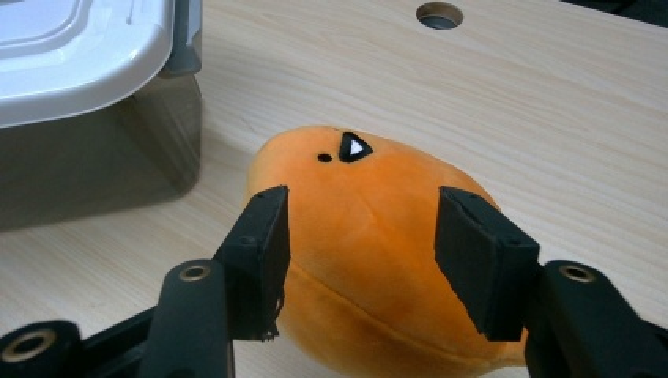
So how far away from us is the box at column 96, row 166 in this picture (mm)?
It's roughly 211 millimeters from the lens.
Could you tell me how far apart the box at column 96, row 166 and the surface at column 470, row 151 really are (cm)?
Estimated: 26.6 centimeters.
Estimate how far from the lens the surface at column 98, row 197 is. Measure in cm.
That's 24.2 centimeters.
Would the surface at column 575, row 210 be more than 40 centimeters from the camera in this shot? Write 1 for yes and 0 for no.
0
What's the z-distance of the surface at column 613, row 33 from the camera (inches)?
Looks like 13.6 inches.
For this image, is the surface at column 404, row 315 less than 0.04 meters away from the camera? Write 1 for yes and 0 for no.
0
